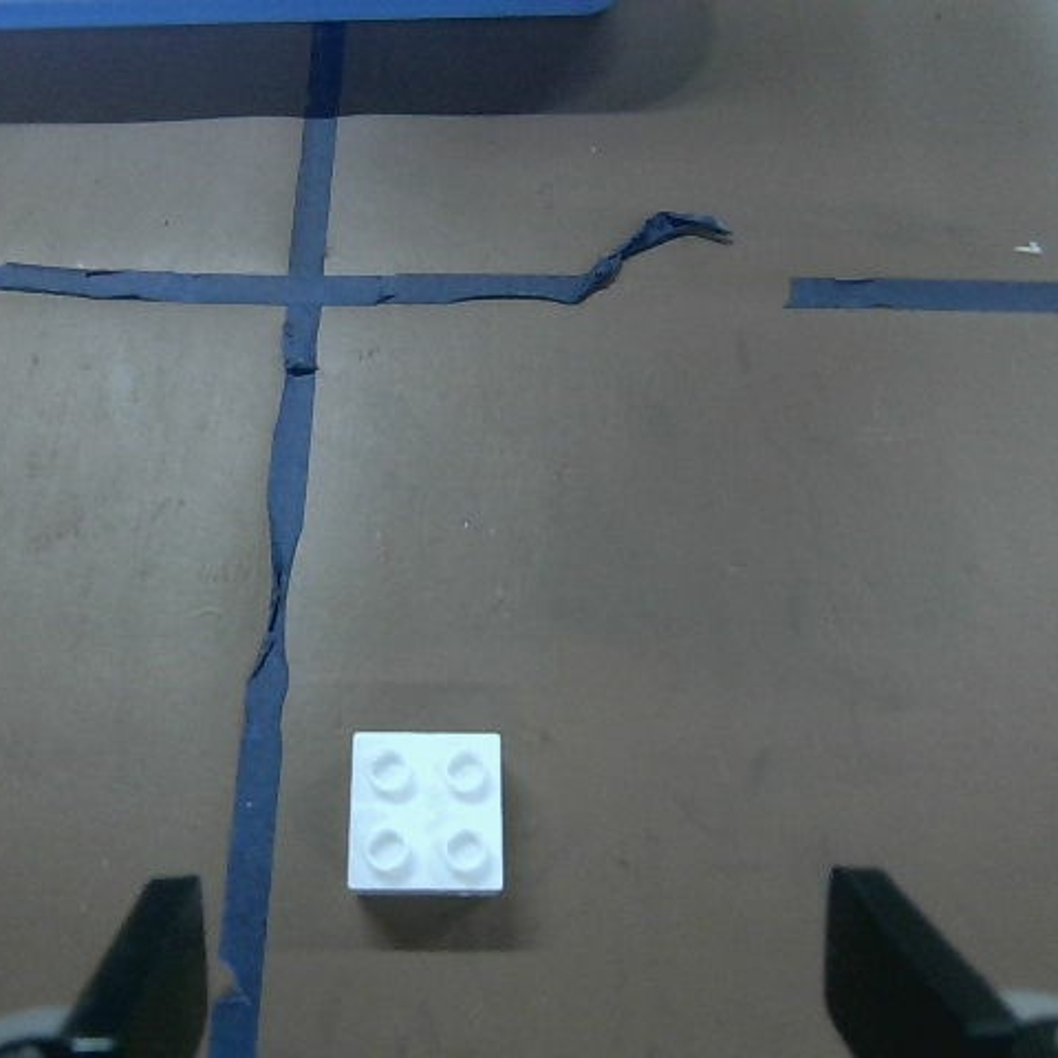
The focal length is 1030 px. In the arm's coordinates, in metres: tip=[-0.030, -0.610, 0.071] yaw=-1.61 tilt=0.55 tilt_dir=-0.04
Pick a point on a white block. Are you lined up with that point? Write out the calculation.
White block: pixel (426, 792)
Going straight down, the gripper lands at: (492, 930)
Offset right in the image: about -0.013 m
Offset up in the image: about 0.026 m
Image right, in the arm's axes = (cos(yaw), sin(yaw)) = (cos(-1.61), sin(-1.61)) = (-0.039, -0.999)
Image up, in the arm's axes = (-sin(yaw), cos(yaw)) = (0.999, -0.039)
Move = offset right * image right + offset up * image up = -0.013 * (-0.039, -0.999) + 0.026 * (0.999, -0.039) = (0.026, 0.012) m
Target = tip + move = (-0.030, -0.610) + (0.026, 0.012) = (-0.004, -0.598) m
Distance to move = sqrt(0.026^2 + 0.012^2) = 0.029 m
Lined up (within 0.02 m)? 0.029 >= 0.02, so no
